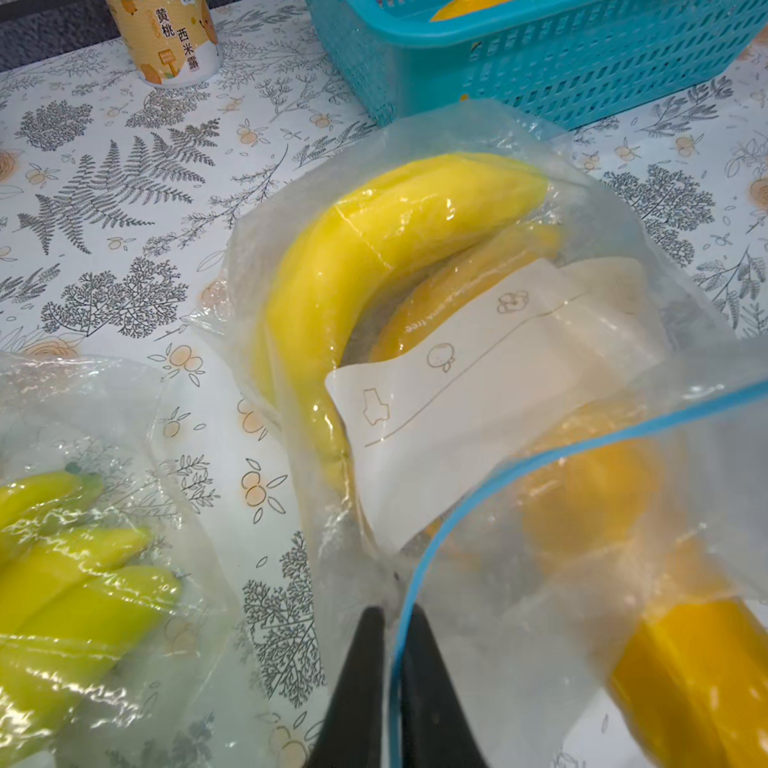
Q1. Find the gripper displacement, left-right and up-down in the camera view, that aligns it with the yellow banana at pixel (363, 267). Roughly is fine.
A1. 9mm left / 49mm up

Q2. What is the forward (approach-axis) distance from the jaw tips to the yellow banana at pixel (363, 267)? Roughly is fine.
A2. 109mm

